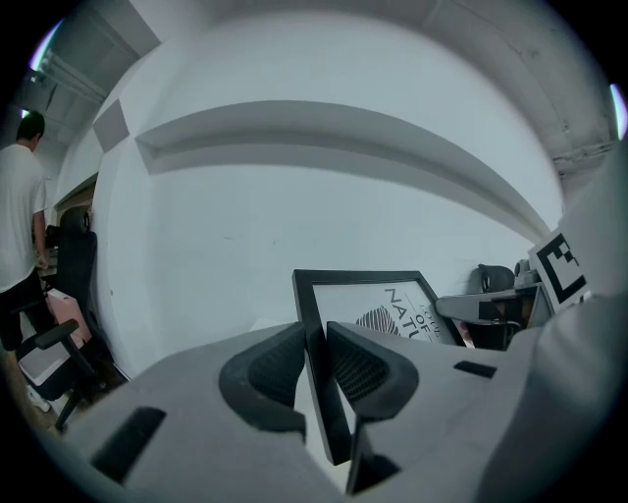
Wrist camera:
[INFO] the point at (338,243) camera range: 52.4 centimeters
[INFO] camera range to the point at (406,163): 51.1 centimeters
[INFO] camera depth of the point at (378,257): 53.0 centimeters
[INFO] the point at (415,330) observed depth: 13.1 centimeters
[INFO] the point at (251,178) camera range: 50.6 centimeters
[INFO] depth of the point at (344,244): 52.5 centimeters
